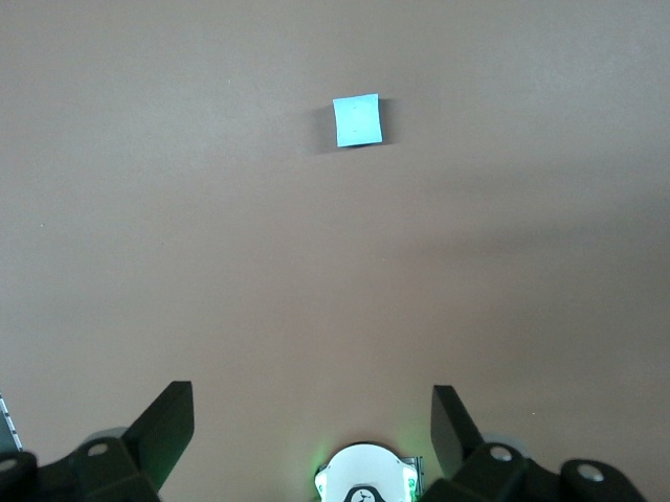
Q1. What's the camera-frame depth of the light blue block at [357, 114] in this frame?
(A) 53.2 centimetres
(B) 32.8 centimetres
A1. (A)

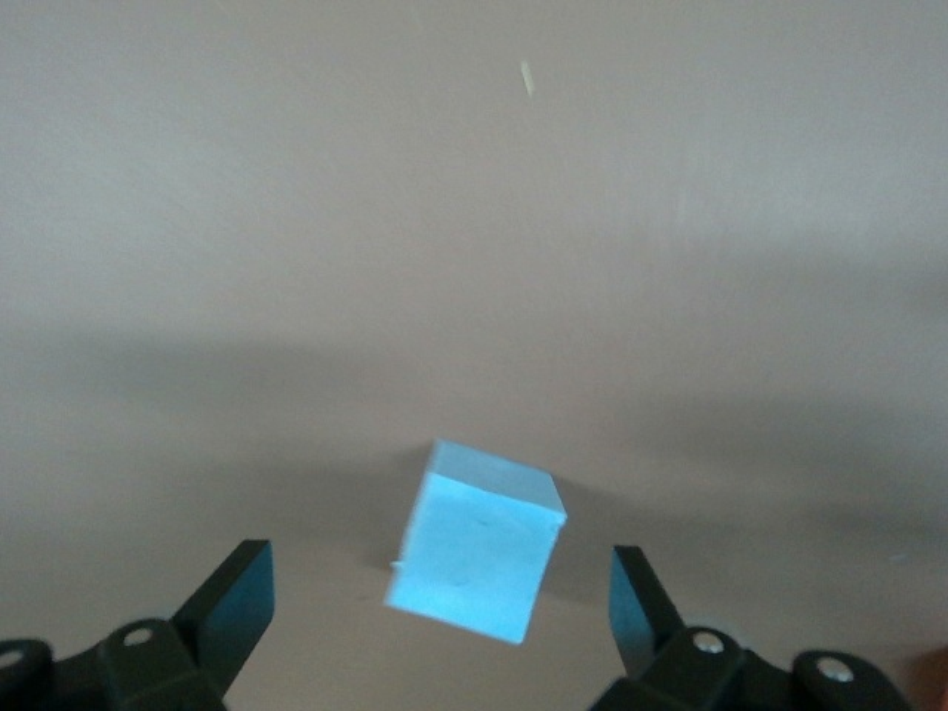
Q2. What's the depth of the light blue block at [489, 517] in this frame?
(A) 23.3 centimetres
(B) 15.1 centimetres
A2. (A)

